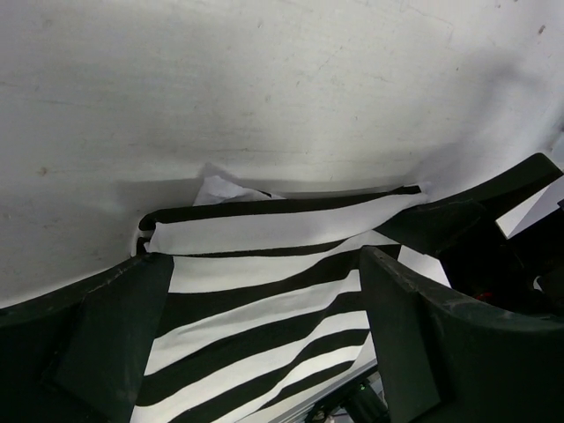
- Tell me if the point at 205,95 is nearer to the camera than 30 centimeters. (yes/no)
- Yes.
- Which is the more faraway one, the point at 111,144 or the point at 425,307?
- the point at 111,144
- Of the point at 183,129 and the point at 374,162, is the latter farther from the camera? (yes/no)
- Yes.
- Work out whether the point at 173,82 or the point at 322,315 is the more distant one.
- The point at 322,315 is the more distant one.
